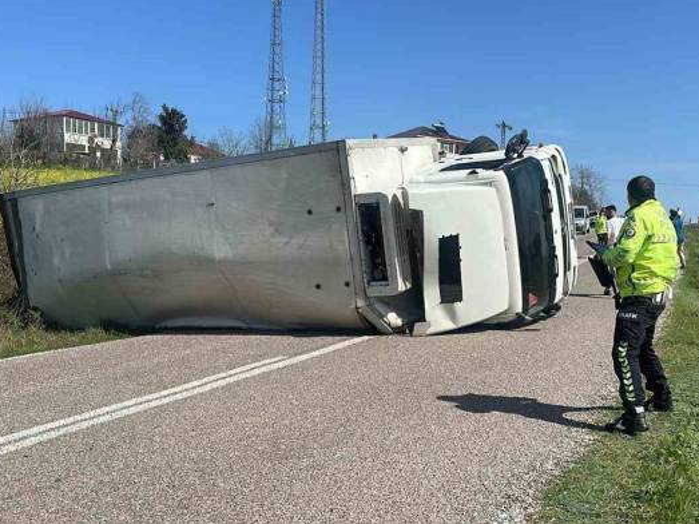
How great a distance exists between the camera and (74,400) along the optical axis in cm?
582

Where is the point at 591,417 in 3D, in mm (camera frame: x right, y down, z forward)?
(1738, 1120, 4806)

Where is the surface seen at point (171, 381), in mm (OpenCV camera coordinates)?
(-1607, 1086, 6332)

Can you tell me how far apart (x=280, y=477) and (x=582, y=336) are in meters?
5.25

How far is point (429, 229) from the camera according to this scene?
7573mm

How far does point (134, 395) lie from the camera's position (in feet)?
19.3

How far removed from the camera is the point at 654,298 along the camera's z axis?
455 centimetres

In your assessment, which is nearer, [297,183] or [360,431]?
[360,431]

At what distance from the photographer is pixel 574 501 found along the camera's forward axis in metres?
3.39

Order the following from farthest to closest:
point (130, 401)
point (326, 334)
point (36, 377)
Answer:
1. point (326, 334)
2. point (36, 377)
3. point (130, 401)

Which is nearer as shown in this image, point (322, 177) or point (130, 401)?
point (130, 401)

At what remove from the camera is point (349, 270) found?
7.84 meters

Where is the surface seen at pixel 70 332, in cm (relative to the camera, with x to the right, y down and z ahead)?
(-385, 97, 975)

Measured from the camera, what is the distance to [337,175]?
304 inches

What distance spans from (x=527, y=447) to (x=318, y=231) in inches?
167

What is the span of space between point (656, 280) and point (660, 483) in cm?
153

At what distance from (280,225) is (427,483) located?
4.85 m

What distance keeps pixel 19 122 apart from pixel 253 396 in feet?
54.8

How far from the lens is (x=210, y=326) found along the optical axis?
910 cm

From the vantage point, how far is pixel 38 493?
12.4ft

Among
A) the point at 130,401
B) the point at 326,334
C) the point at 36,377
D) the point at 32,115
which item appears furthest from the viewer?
the point at 32,115

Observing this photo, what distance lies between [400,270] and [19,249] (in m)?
5.79

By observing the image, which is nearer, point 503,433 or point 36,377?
point 503,433
